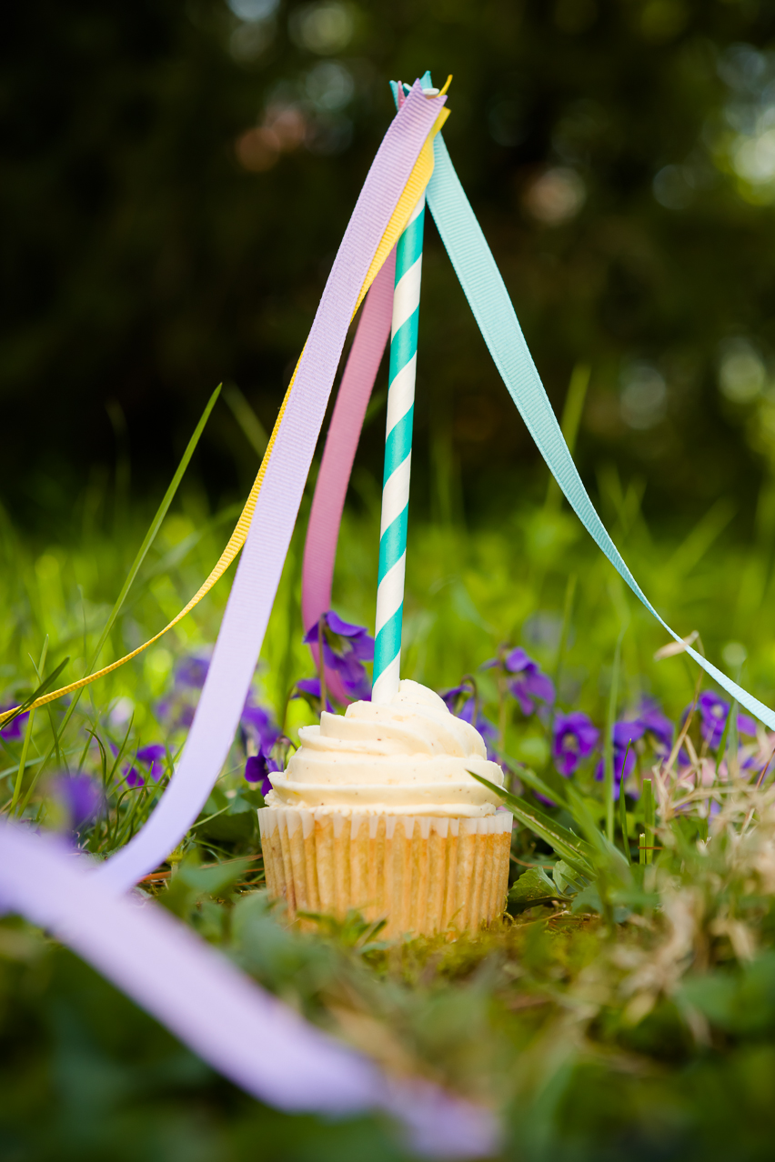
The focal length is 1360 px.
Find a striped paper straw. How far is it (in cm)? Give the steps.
Position in the image: (397, 456)
Opposite edges: (382, 701), (421, 199)
Size in pixels = sqrt((421 - 382)^2 + (701 - 199)^2) = 504 px
Physical size ≈ 14.6 cm
Distance from the camera = focal length * physical size / size in pixels = 1360 * 14.6 / 504 = 39.4 cm
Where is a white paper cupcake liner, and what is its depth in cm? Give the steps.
Position in the image: (388, 866)
Opposite edges: (265, 854), (507, 877)
Size in pixels = sqrt((507 - 265)^2 + (877 - 854)^2) = 243 px
Physical size ≈ 6.4 cm
Distance from the camera = focal length * physical size / size in pixels = 1360 * 6.4 / 243 = 35.8 cm
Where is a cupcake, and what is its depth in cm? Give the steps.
Position in the image: (390, 818)
Opposite edges: (272, 781), (507, 857)
Size in pixels = sqrt((507 - 272)^2 + (857 - 781)^2) = 247 px
Physical size ≈ 6.5 cm
Distance from the camera = focal length * physical size / size in pixels = 1360 * 6.5 / 247 = 35.8 cm
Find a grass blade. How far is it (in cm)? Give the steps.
Position in the image: (155, 525)
Opposite edges: (74, 699), (217, 388)
Size in pixels = sqrt((217 - 74)^2 + (699 - 388)^2) = 342 px
Physical size ≈ 9.7 cm
Distance from the camera = focal length * physical size / size in pixels = 1360 * 9.7 / 342 = 38.6 cm
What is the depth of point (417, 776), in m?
0.36
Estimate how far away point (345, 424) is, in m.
0.43
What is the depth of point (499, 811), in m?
0.38
